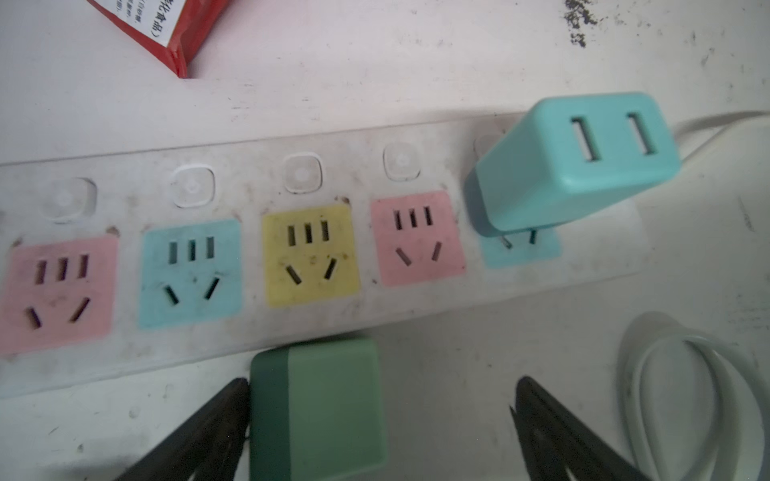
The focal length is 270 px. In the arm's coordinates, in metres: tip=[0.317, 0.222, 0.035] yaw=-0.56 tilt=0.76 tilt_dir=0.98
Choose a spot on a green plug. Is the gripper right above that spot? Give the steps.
Green plug: at (329, 408)
Where the gripper would land: (380, 390)
Gap right in the image ≈ -0.017 m
Gap up in the image ≈ -0.003 m
Image right, in the arm's axes = (cos(yaw), sin(yaw)) = (cos(-0.56), sin(-0.56)) = (0.847, -0.531)
Image up, in the arm's axes = (-sin(yaw), cos(yaw)) = (0.531, 0.847)
Move = gap right · image right + gap up · image up = -0.017 · (0.847, -0.531) + (-0.003) · (0.531, 0.847) = (-0.016, 0.006) m
New position = tip + move = (0.317, 0.222) + (-0.016, 0.006) = (0.301, 0.228) m
Length of the move = √((-0.016)² + 0.006²) = 0.017 m
Lined up (within 0.02 m)? 0.017 < 0.02, so yes
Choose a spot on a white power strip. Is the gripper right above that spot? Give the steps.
White power strip: at (250, 183)
Where the gripper would land: (380, 390)
Gap right in the image ≈ -0.052 m
Gap up in the image ≈ 0.071 m
Image right, in the arm's axes = (cos(yaw), sin(yaw)) = (cos(-0.56), sin(-0.56)) = (0.847, -0.531)
Image up, in the arm's axes = (-sin(yaw), cos(yaw)) = (0.531, 0.847)
Move = gap right · image right + gap up · image up = -0.052 · (0.847, -0.531) + 0.071 · (0.531, 0.847) = (-0.006, 0.088) m
New position = tip + move = (0.317, 0.222) + (-0.006, 0.088) = (0.311, 0.310) m
Length of the move = √((-0.006)² + 0.088²) = 0.088 m
Lined up (within 0.02 m)? 0.088 ≥ 0.02, so no
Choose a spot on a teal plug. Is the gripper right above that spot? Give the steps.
Teal plug: at (574, 162)
Where the gripper would land: (380, 390)
Gap right in the image ≈ 0.047 m
Gap up in the image ≈ 0.057 m
Image right, in the arm's axes = (cos(yaw), sin(yaw)) = (cos(-0.56), sin(-0.56)) = (0.847, -0.531)
Image up, in the arm's axes = (-sin(yaw), cos(yaw)) = (0.531, 0.847)
Move = gap right · image right + gap up · image up = 0.047 · (0.847, -0.531) + 0.057 · (0.531, 0.847) = (0.070, 0.023) m
New position = tip + move = (0.317, 0.222) + (0.070, 0.023) = (0.387, 0.245) m
Length of the move = √(0.070² + 0.023²) = 0.074 m
Lined up (within 0.02 m)? 0.074 ≥ 0.02, so no
